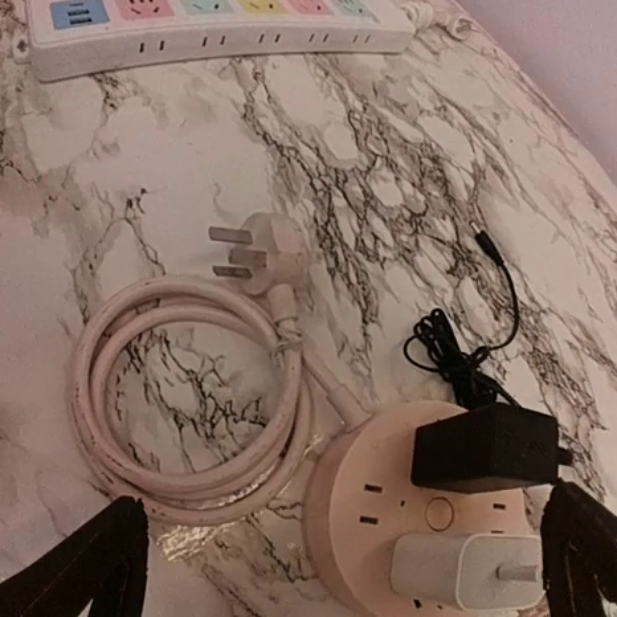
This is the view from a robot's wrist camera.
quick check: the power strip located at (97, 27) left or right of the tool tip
Left

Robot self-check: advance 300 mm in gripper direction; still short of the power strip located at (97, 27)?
No

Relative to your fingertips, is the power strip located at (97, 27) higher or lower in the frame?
Higher

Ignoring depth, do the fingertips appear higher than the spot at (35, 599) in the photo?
Yes

